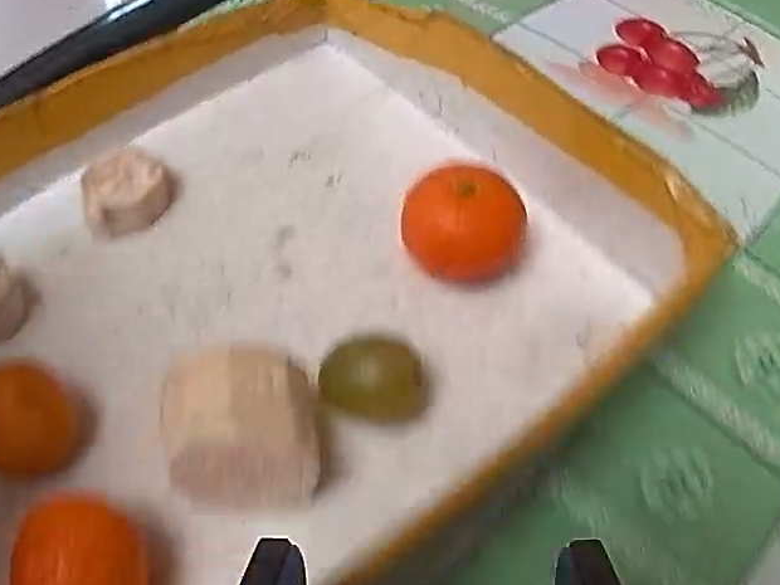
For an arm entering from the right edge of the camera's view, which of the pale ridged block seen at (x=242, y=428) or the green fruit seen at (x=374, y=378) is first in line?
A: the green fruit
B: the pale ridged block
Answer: A: the green fruit
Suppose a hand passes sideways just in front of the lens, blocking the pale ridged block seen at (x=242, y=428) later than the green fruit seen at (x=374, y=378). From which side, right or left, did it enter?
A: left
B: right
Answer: B: right
